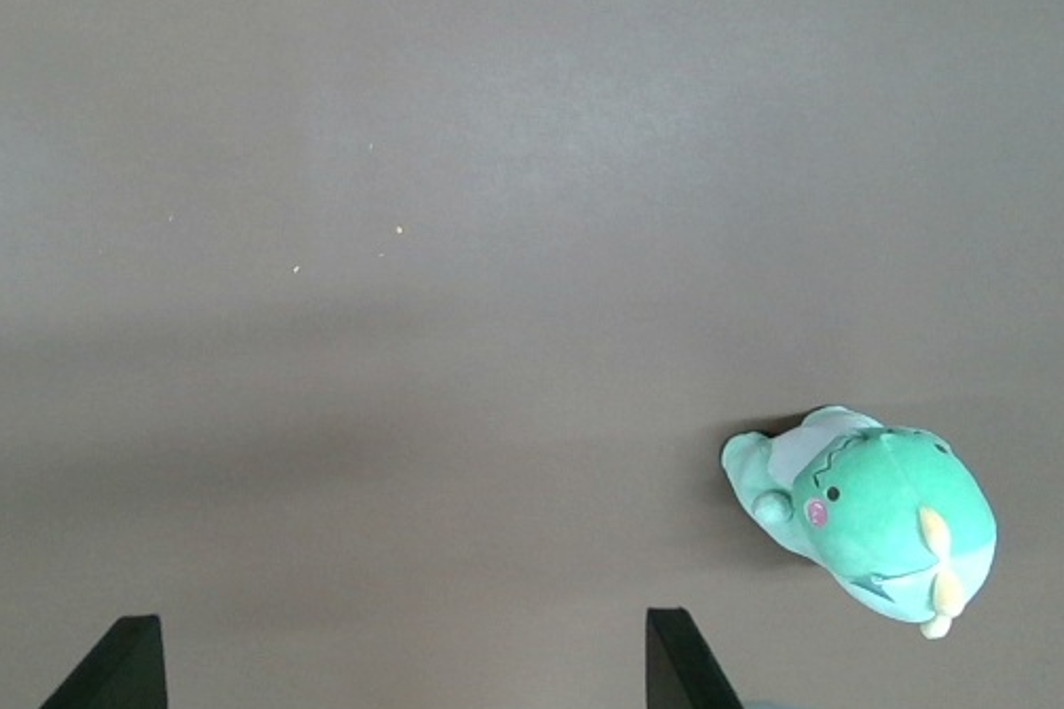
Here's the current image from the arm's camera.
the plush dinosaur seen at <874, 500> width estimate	9.4 cm.
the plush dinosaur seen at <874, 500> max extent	15.1 cm.
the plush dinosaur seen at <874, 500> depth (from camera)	44.9 cm.
